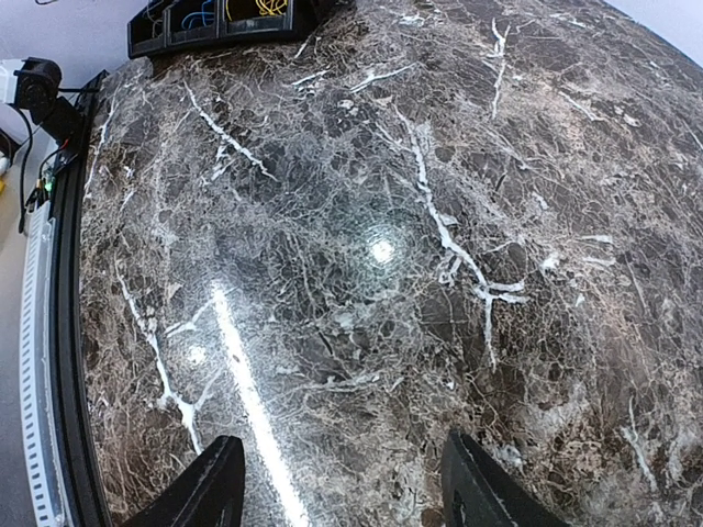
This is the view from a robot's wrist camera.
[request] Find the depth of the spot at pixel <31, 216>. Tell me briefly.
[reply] Close to 437 mm.
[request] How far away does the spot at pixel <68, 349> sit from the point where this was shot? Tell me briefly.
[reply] About 300 mm from the camera.
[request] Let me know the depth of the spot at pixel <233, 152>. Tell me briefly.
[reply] It's roughly 341 mm from the lens.
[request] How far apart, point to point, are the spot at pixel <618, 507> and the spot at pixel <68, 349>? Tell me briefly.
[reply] Close to 458 mm.
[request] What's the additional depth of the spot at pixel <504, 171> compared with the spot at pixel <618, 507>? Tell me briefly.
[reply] Around 110 mm deeper.
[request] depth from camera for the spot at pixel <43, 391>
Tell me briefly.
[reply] It's about 287 mm away.
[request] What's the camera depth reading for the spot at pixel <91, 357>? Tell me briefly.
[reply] Roughly 287 mm.
